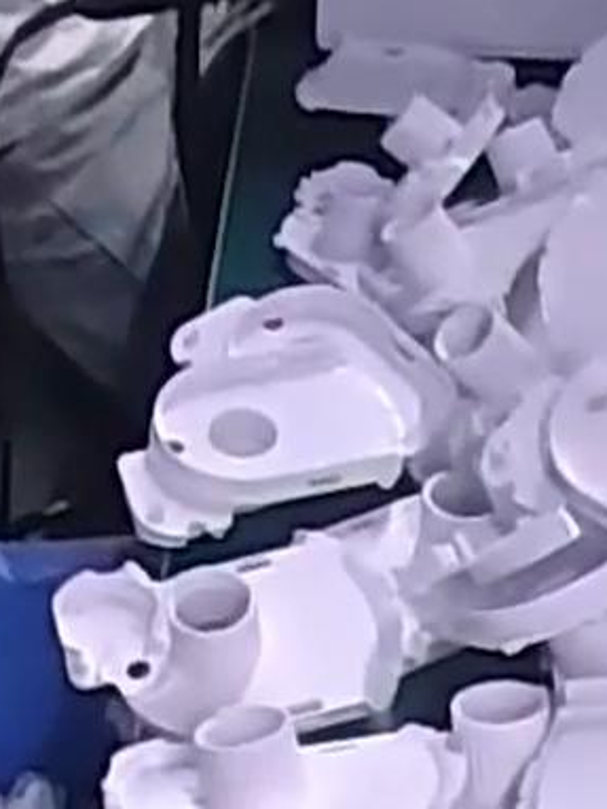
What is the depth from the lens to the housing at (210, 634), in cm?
52.4
